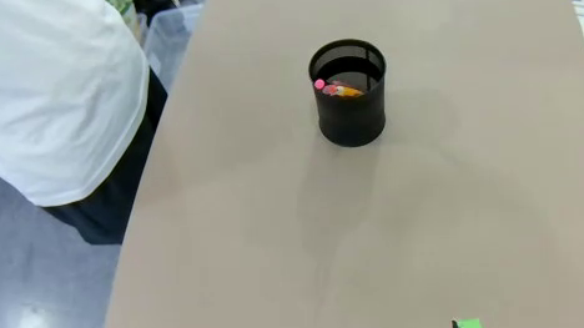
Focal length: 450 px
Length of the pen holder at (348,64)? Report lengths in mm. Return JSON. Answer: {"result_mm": 124}
